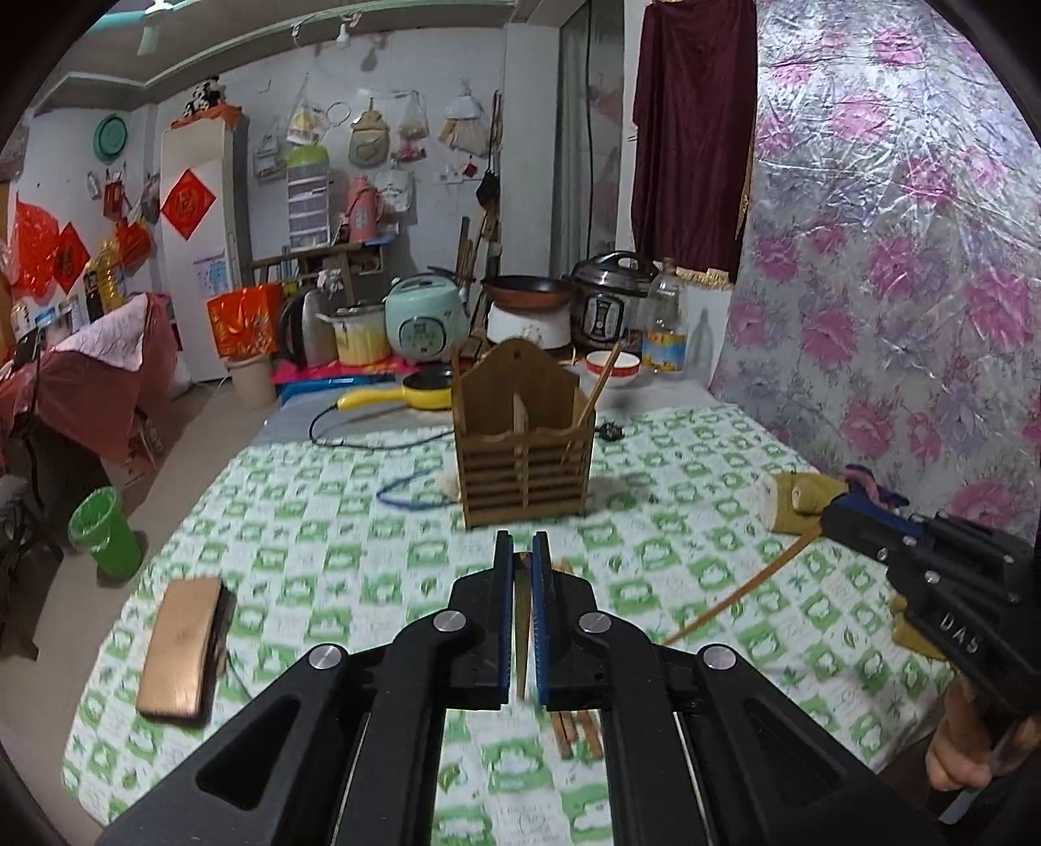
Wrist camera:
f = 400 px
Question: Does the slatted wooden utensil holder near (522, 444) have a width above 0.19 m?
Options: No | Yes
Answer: No

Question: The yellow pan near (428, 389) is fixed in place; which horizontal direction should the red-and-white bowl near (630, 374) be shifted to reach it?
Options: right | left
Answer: left

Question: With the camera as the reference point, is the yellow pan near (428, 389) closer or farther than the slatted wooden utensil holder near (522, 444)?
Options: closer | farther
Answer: farther

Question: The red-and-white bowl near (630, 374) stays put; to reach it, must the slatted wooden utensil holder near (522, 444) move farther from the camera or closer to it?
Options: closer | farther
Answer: farther

